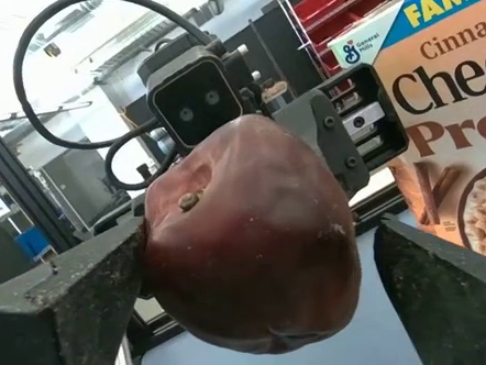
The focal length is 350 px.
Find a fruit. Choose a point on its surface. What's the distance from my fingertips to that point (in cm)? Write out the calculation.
Where the fingertips would meet: at (258, 229), depth: about 10.9 cm
Fruit: at (250, 228), depth: about 8.4 cm
Ahead = object depth - fingertip depth = 8.4 - 10.9 = -2.5 cm
Right of the fingertips: about -0.4 cm
Down from the fingertips: about -0.4 cm
Total distance = sqrt(ahead^2 + right^2 + down^2) = sqrt((-2.5)^2 + (-0.4)^2 + (-0.4)^2) = 2.6 cm
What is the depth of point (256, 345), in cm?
9.4
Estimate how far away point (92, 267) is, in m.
0.07
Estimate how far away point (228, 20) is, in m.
4.44
